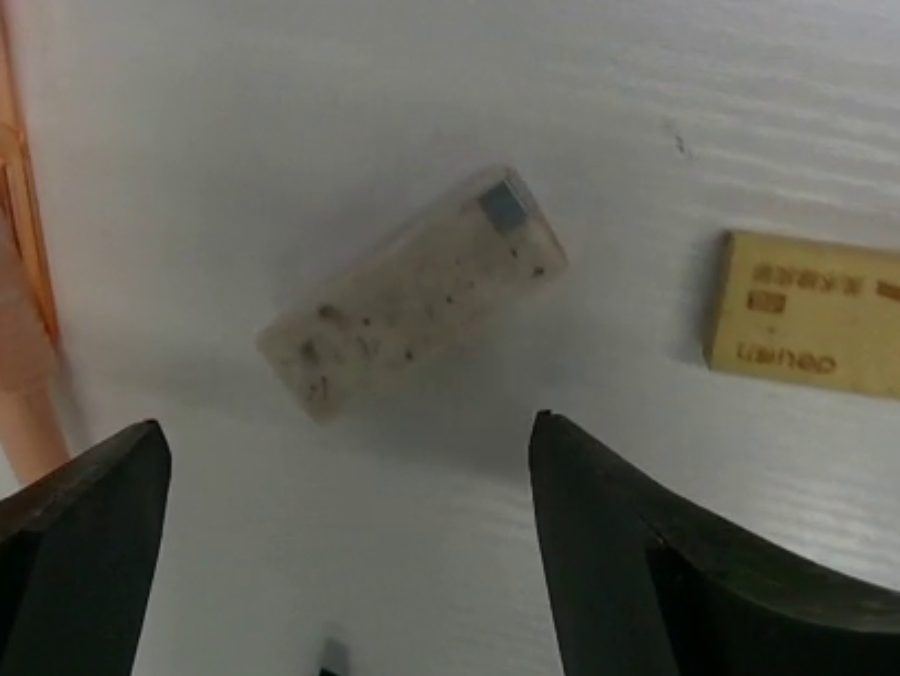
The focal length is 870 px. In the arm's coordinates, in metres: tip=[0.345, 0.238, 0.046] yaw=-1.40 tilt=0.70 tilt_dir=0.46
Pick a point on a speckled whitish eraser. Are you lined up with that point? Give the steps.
Speckled whitish eraser: at (485, 245)
Spot straight below the gripper: (374, 408)
Offset right in the picture ≈ 0.022 m
Offset up in the picture ≈ 0.032 m
Picture right, in the arm's axes = (cos(yaw), sin(yaw)) = (cos(-1.40), sin(-1.40)) = (0.170, -0.985)
Picture up, in the arm's axes = (-sin(yaw), cos(yaw)) = (0.985, 0.170)
Move = offset right × picture right + offset up × picture up = 0.022 × (0.170, -0.985) + 0.032 × (0.985, 0.170) = (0.035, -0.016) m
Target = tip + move = (0.345, 0.238) + (0.035, -0.016) = (0.380, 0.222) m
Distance to move = √(0.035² + (-0.016)²) = 0.038 m
Lined up (within 0.02 m)? 0.038 ≥ 0.02, so no
